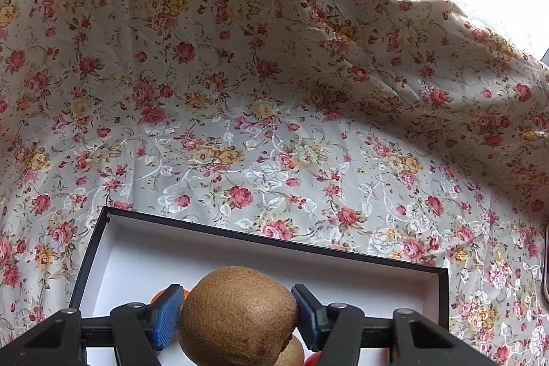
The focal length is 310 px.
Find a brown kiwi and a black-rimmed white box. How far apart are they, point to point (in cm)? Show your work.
Brown kiwi: at (237, 319), depth ≈ 11.1 cm
Black-rimmed white box: at (135, 255), depth ≈ 26.6 cm
Difference across the image ≈ 9.5 cm
Depth difference = 26.6 − 11.1 = 15.5 cm
Straight-line distance = √(difference across the image² + depth difference²) = √(9.5² + 15.5²) = 18.2 cm
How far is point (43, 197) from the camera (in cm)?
29.4
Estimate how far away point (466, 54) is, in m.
0.25
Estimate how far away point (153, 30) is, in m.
0.29
